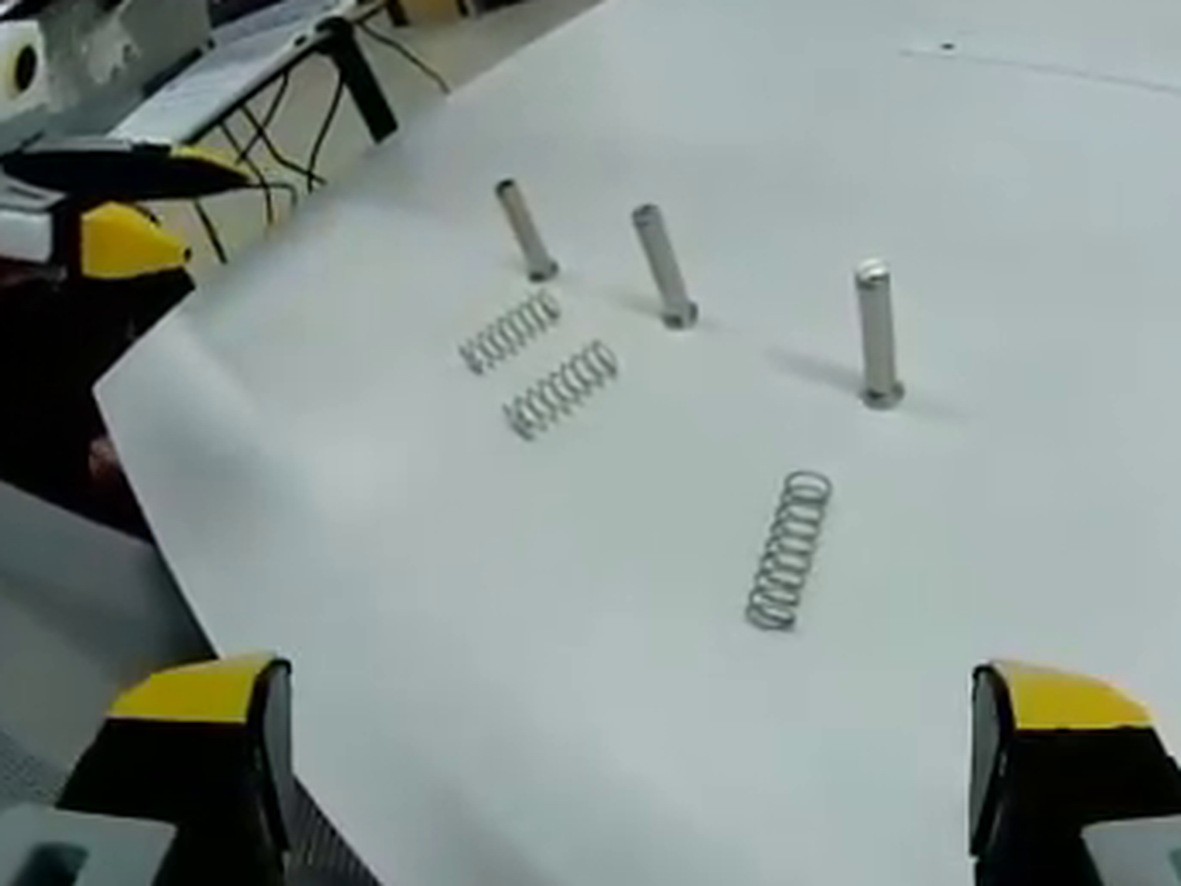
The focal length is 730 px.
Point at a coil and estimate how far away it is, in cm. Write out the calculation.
Position in the image: (508, 336)
Edge pixels: (465, 363), (556, 302)
Apparent span = sqrt((556 - 465)**2 + (363 - 302)**2) = 110 px
True span ~ 5.6 cm
Distance from the camera = focal length * true span / apparent span = 730 * 5.6 / 110 = 37.2 cm
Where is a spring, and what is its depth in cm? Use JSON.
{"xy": [806, 497], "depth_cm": 23.9}
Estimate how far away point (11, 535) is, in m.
0.256
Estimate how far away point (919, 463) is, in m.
0.234
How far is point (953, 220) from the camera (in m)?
0.322
